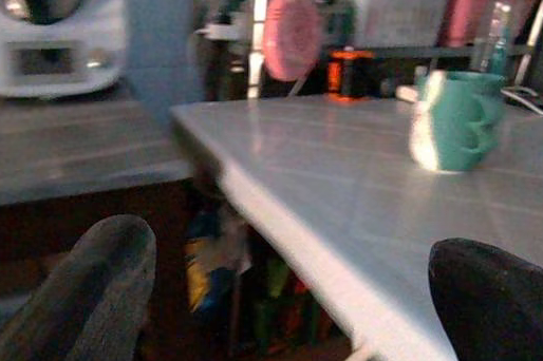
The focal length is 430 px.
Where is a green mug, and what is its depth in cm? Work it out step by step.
Position in the image: (457, 120)
Edges: (413, 118), (498, 125)
Apparent span = sqrt((498 - 413)^2 + (125 - 118)^2) = 85 px
Physical span ≈ 7.7 cm
Depth = focal length * physical span / apparent span = 430 * 7.7 / 85 = 39.0 cm
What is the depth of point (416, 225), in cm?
34.4
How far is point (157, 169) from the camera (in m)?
0.465
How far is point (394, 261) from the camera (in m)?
0.298
